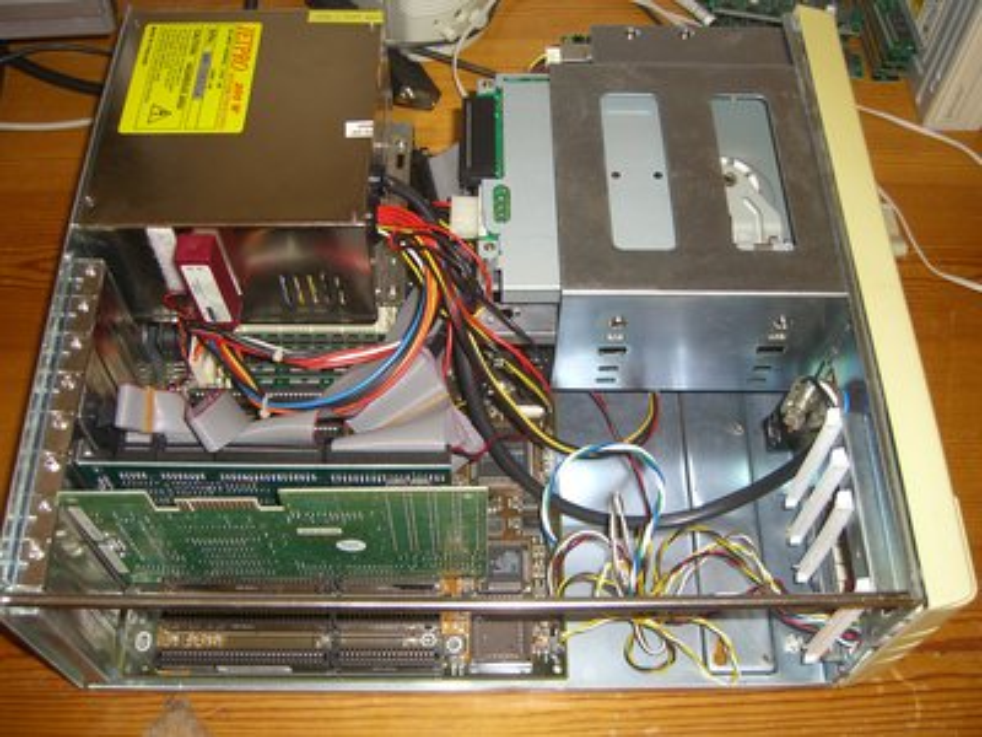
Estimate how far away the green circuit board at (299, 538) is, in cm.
49.9
